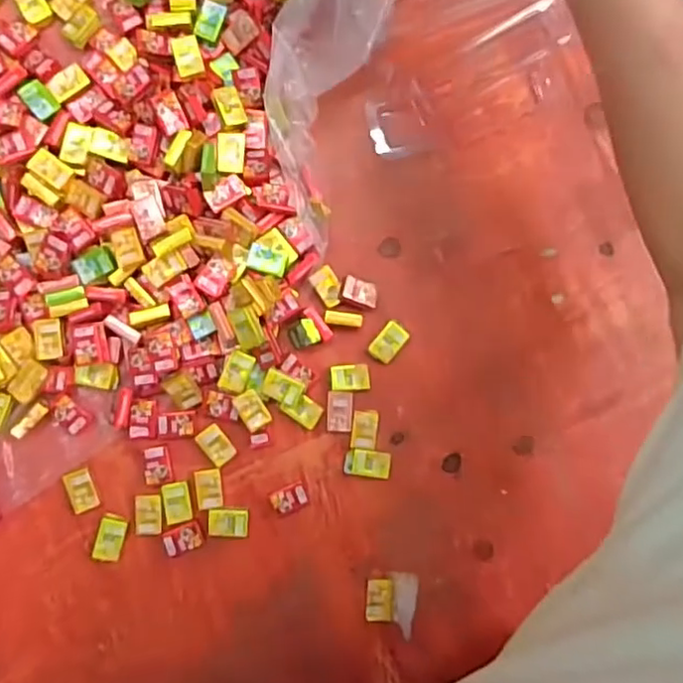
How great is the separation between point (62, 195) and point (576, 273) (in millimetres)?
355

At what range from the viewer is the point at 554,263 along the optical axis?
0.441 m

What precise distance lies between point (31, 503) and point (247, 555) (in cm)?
14.6

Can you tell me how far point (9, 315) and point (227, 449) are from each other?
16.3 centimetres

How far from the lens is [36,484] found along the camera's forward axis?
15.95 inches

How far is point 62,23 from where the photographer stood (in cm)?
40.7

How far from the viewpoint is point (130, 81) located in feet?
1.278

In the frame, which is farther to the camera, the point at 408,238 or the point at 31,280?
the point at 408,238

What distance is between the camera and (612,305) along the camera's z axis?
44.4cm

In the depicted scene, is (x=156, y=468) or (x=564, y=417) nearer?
(x=156, y=468)

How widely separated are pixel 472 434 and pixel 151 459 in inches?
8.52

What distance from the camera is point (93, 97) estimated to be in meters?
0.402

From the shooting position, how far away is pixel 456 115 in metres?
0.438

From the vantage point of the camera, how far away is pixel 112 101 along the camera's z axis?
0.396 metres

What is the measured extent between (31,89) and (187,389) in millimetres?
220

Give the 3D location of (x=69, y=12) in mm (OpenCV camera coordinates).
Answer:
(-183, -222, 406)

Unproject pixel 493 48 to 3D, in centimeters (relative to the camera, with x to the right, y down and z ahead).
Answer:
(10.9, -21.1, 44.1)

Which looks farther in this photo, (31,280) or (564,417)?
(564,417)

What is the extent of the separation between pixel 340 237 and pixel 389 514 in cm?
19.2

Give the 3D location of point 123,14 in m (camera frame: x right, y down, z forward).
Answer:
(-0.148, -0.222, 0.409)

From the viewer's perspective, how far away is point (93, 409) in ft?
1.321
